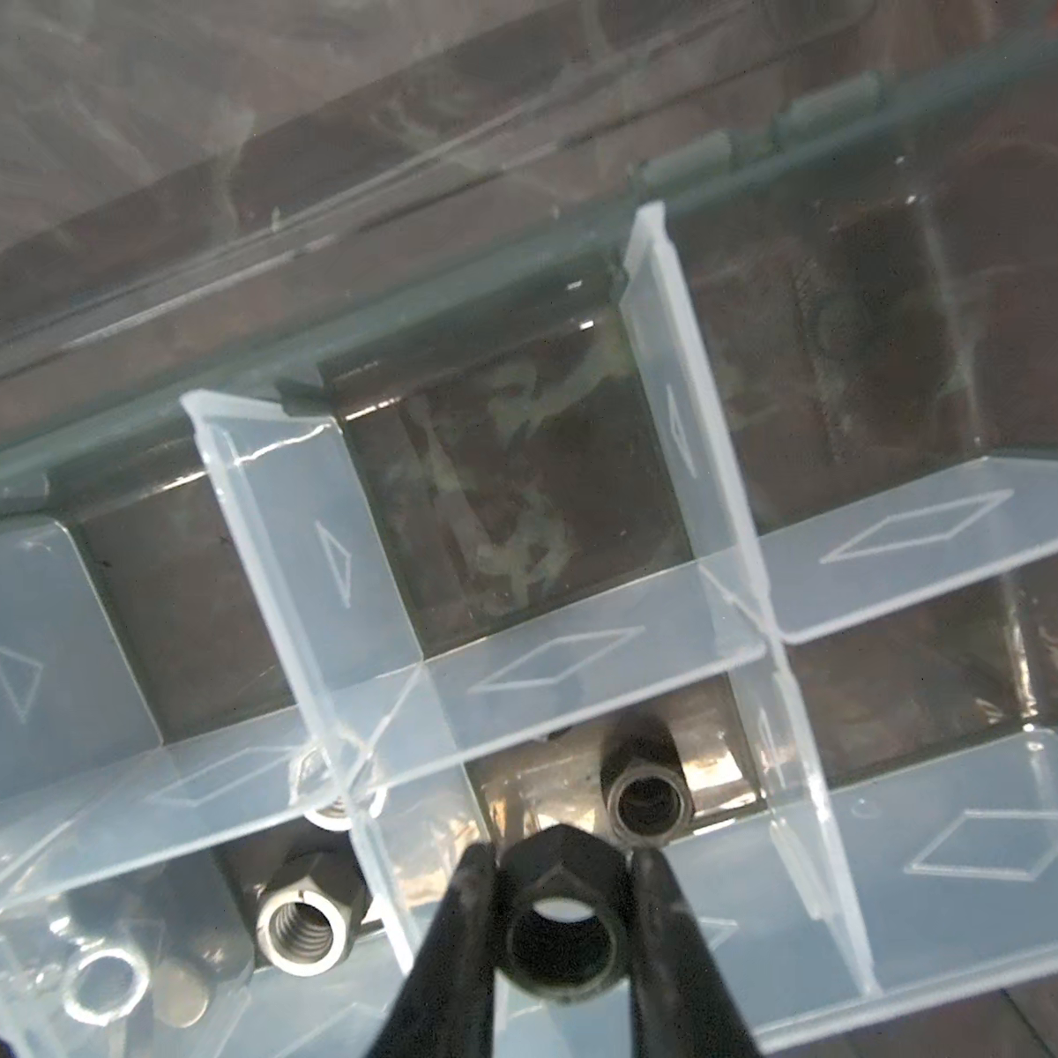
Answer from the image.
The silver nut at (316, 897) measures 2.5 cm across.
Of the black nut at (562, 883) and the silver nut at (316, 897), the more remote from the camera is the silver nut.
